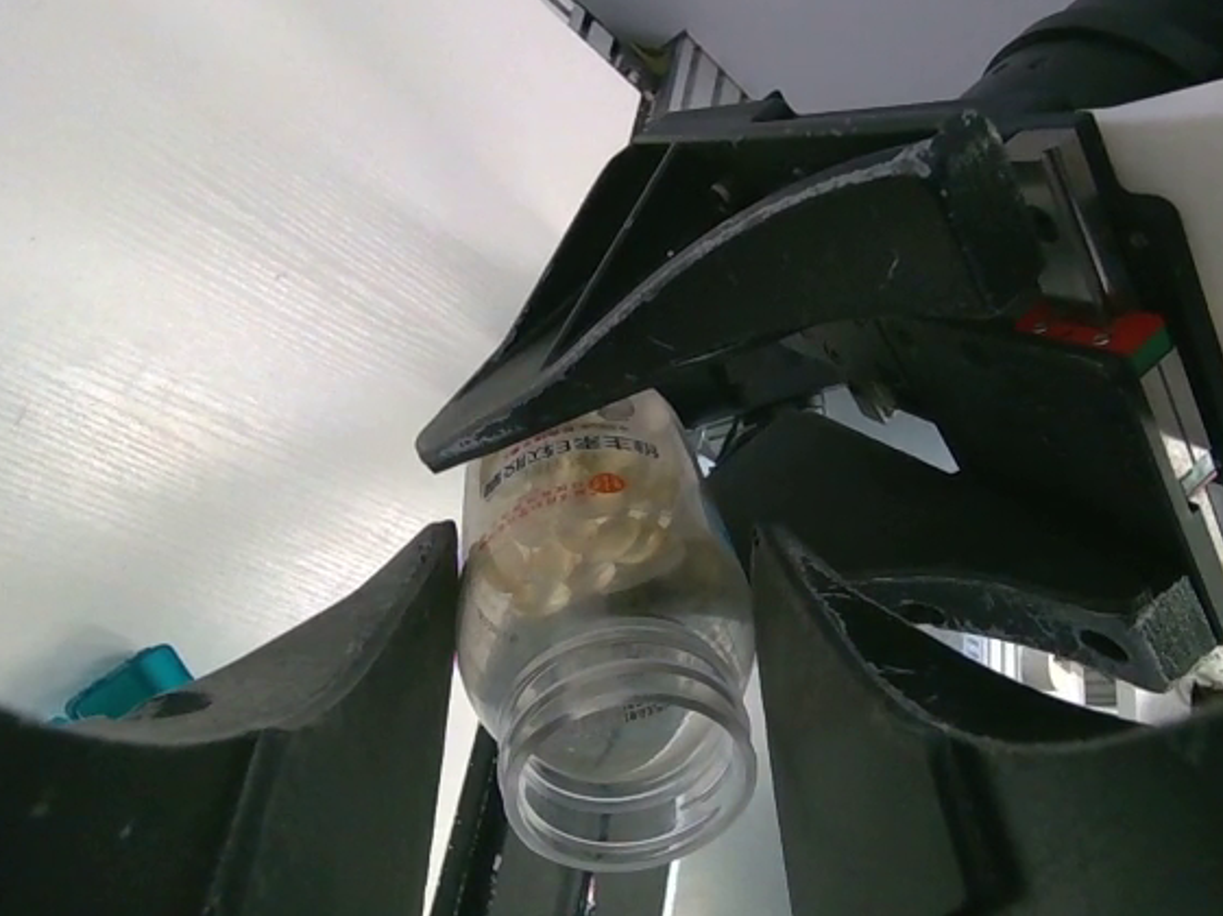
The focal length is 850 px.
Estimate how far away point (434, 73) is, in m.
0.506
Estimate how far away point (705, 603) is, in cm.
13.2
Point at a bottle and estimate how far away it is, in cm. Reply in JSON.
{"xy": [607, 637], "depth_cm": 12.4}
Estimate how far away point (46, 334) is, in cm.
34.1
